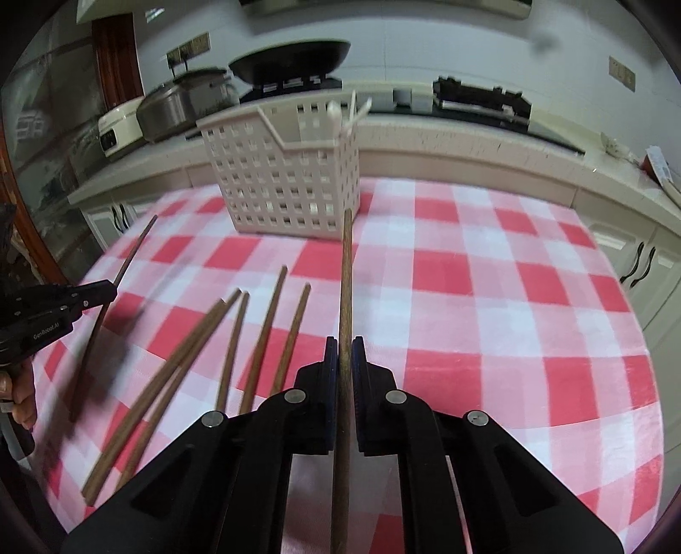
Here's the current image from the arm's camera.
- Depth-wise, how much farther is point (208, 129) than point (552, 328)?
(a) 0.02 meters (b) 0.01 meters (c) 0.06 meters (d) 0.03 meters
- (d)
- Depth-wise, how much farther is point (213, 99) than point (263, 81)?
(a) 0.19 meters (b) 0.61 meters (c) 1.09 meters (d) 0.34 meters
- (a)
- Depth-wise, how much farther is point (197, 111) than point (424, 110)?
(a) 0.17 meters (b) 0.36 meters (c) 0.24 meters
- (c)
- Give me the depth of point (521, 245).
(a) 0.25 meters (b) 0.07 meters (c) 0.13 meters
- (a)
